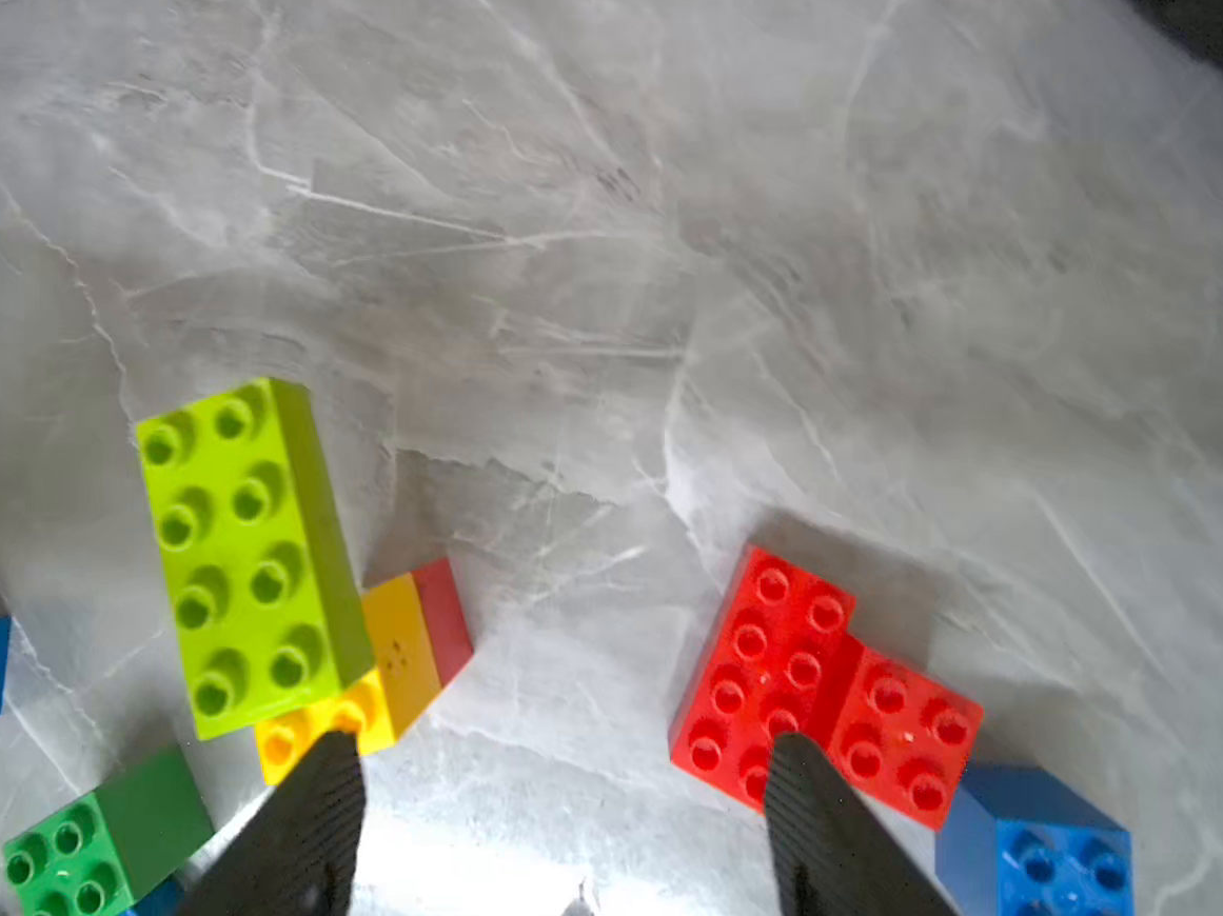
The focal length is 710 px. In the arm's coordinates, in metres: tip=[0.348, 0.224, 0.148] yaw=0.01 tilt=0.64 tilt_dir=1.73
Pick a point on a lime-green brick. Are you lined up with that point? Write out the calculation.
Lime-green brick: pixel (258, 572)
Where the gripper would land if lowered vertically: (612, 612)
Gap right in the picture: about -0.067 m
Gap up in the picture: about 0.020 m
Picture right, in the arm's axes = (cos(yaw), sin(yaw)) = (cos(0.01), sin(0.01)) = (1.000, 0.010)
Picture up, in the arm's axes = (-sin(yaw), cos(yaw)) = (-0.010, 1.000)
Move = gap right * picture right + gap up * picture up = -0.067 * (1.000, 0.010) + 0.020 * (-0.010, 1.000) = (-0.067, 0.019) m
New position = tip + move = (0.348, 0.224) + (-0.067, 0.019) = (0.281, 0.243) m
Length of the move = sqrt((-0.067)^2 + 0.019^2) = 0.070 m
Lined up (within 0.02 m)? 0.070 >= 0.02, so no
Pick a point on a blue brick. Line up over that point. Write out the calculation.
Blue brick: pixel (1030, 853)
Where the gripper would land if lowered vertically: (612, 612)
Gap right in the picture: about 0.104 m
Gap up in the picture: about -0.045 m
Picture right, in the arm's axes = (cos(yaw), sin(yaw)) = (cos(0.01), sin(0.01)) = (1.000, 0.010)
Picture up, in the arm's axes = (-sin(yaw), cos(yaw)) = (-0.010, 1.000)
Move = gap right * picture right + gap up * picture up = 0.104 * (1.000, 0.010) + (-0.045) * (-0.010, 1.000) = (0.104, -0.044) m
New position = tip + move = (0.348, 0.224) + (0.104, -0.044) = (0.452, 0.180) m
Length of the move = sqrt(0.104^2 + (-0.044)^2) = 0.113 m
Lined up to begin with (within 0.02 m)? 0.113 >= 0.02, so no
